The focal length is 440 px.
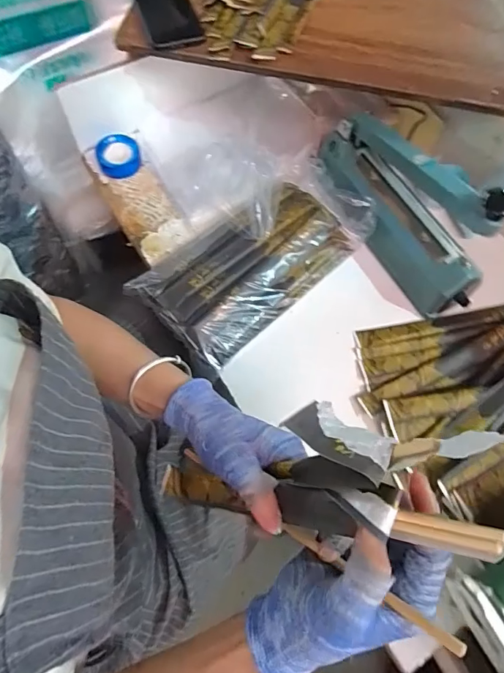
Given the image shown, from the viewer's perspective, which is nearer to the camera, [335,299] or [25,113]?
[335,299]

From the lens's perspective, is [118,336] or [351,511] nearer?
[351,511]

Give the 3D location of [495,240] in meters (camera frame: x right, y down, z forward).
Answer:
(0.368, -0.145, 0.652)

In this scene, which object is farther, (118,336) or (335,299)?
(335,299)

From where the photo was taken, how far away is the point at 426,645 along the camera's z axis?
47.0cm

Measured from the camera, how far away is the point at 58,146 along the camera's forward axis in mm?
1008

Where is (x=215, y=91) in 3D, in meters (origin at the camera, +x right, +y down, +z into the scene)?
(-0.064, -0.433, 0.761)

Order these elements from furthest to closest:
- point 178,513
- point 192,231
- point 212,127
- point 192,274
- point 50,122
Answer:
1. point 50,122
2. point 212,127
3. point 192,231
4. point 192,274
5. point 178,513

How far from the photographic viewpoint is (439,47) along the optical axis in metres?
0.594

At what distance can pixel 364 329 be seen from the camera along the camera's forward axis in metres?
0.608

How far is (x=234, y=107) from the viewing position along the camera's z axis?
0.753m

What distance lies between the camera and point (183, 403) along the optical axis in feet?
1.127

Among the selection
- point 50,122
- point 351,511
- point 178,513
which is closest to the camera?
point 351,511

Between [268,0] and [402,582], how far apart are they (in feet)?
2.322

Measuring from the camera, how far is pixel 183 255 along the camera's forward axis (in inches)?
23.71

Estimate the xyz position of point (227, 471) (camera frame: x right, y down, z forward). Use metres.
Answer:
(-0.017, 0.092, 0.302)

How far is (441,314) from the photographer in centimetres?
62.6

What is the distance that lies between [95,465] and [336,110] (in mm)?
712

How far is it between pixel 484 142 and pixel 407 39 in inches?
7.17

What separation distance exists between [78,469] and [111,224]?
2.284 ft

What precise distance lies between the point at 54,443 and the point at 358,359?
42.9 centimetres

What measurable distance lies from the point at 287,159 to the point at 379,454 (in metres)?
0.572

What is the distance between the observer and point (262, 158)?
63.6cm
